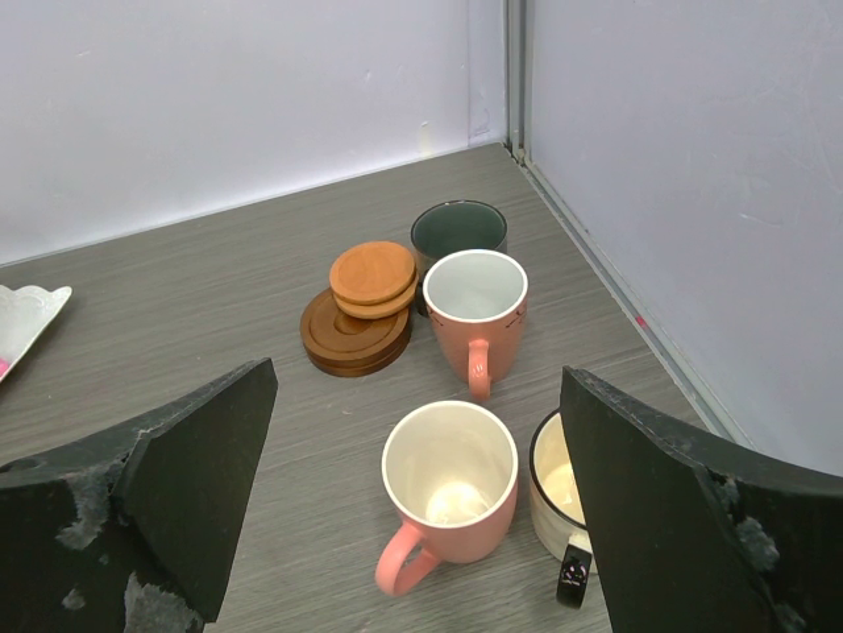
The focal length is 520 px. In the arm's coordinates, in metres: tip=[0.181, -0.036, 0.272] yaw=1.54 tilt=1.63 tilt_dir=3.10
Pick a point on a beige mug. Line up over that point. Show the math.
Beige mug: pixel (557, 514)
Spot straight below the gripper: (480, 615)
Error right in the picture ≈ 0.052 m
Error up in the picture ≈ 0.030 m
Picture right, in the arm's axes = (cos(yaw), sin(yaw)) = (cos(1.54), sin(1.54)) = (0.031, 1.000)
Picture up, in the arm's axes = (-sin(yaw), cos(yaw)) = (-1.000, 0.031)
Move = error right × picture right + error up × picture up = 0.052 × (0.031, 1.000) + 0.030 × (-1.000, 0.031) = (-0.028, 0.053) m
Goal = tip + move = (0.181, -0.036) + (-0.028, 0.053) = (0.153, 0.017) m
Distance to move = √((-0.028)² + 0.053²) = 0.060 m
Lined up before the move (within 0.02 m)? 0.060 ≥ 0.02, so no
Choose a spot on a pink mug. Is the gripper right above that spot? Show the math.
Pink mug: pixel (449, 464)
Spot straight below the gripper: (480, 615)
Error right in the picture ≈ -0.013 m
Error up in the picture ≈ 0.087 m
Picture right, in the arm's axes = (cos(yaw), sin(yaw)) = (cos(1.54), sin(1.54)) = (0.031, 1.000)
Picture up, in the arm's axes = (-sin(yaw), cos(yaw)) = (-1.000, 0.031)
Move = error right × picture right + error up × picture up = -0.013 × (0.031, 1.000) + 0.087 × (-1.000, 0.031) = (-0.087, -0.010) m
Goal = tip + move = (0.181, -0.036) + (-0.087, -0.010) = (0.094, -0.046) m
Distance to move = √((-0.087)² + (-0.010)²) = 0.088 m
Lined up (within 0.02 m)? 0.088 ≥ 0.02, so no
